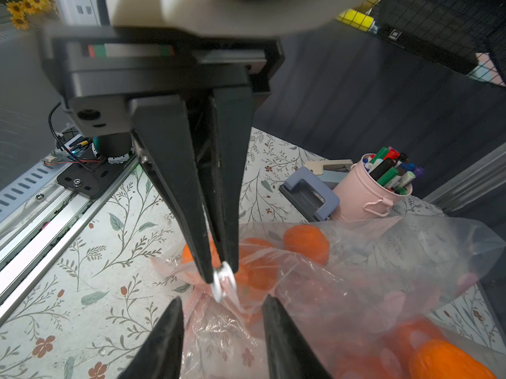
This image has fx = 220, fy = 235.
**Question:** How far does the camera sit from the small white slider at <222, 280>?
A: 19 cm
B: 11 cm
C: 6 cm
**Answer:** B: 11 cm

**Question:** Find the depth of point <20, 79>.
A: 9 cm
B: 41 cm
C: 19 cm
**Answer:** B: 41 cm

**Question:** How far off is point <185, 165> from whoever took this picture?
A: 39 cm
B: 24 cm
C: 15 cm
D: 9 cm
**Answer:** D: 9 cm

**Question:** From this vantage point, how far off is point <398, 98>?
A: 52 cm
B: 141 cm
C: 86 cm
**Answer:** A: 52 cm

**Question:** the depth at point <448, 212>?
A: 66 cm
B: 30 cm
C: 98 cm
D: 44 cm
**Answer:** A: 66 cm

